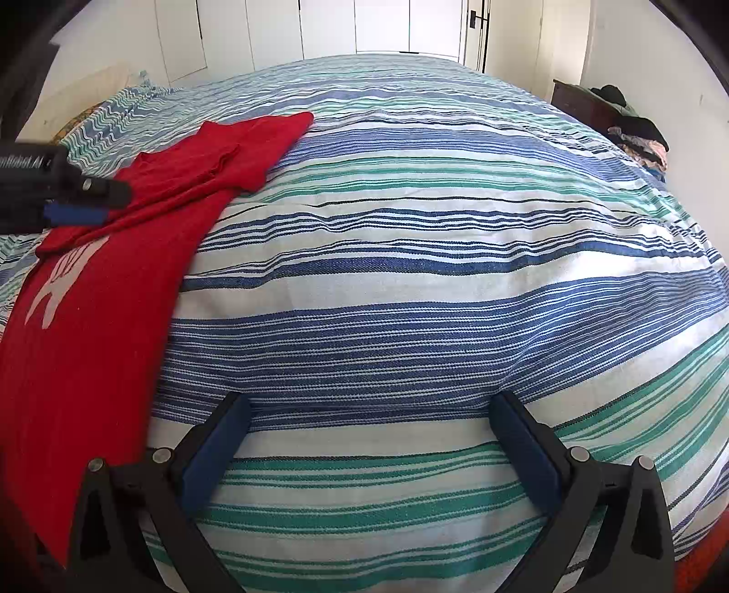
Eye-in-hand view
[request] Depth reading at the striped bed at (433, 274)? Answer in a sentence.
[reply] Relative to the camera, the striped bed at (433, 274) sits at a depth of 0.112 meters.
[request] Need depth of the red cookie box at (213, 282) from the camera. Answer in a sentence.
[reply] I don't see the red cookie box anywhere in the frame.
